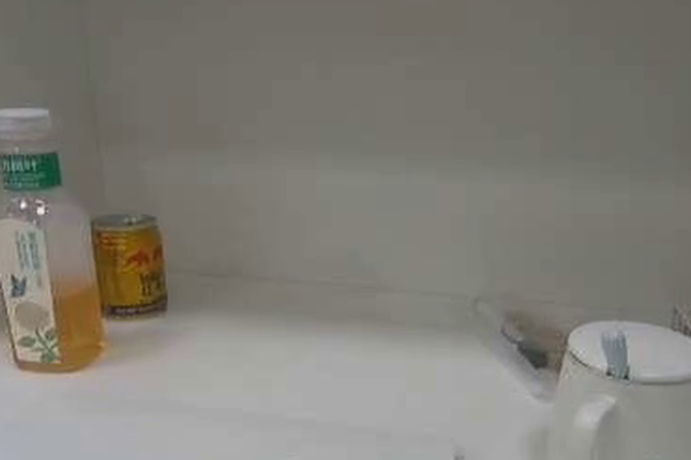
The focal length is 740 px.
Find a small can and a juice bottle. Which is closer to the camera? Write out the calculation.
Small can: pixel (127, 239), depth: about 67.2 cm
Juice bottle: pixel (40, 237), depth: about 54.8 cm
Compare the depths: 54.8 < 67.2
Answer: juice bottle
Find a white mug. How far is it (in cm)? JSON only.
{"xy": [619, 425], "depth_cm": 42.1}
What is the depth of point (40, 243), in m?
0.548
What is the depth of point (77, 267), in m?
0.581
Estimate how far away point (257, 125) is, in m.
0.762
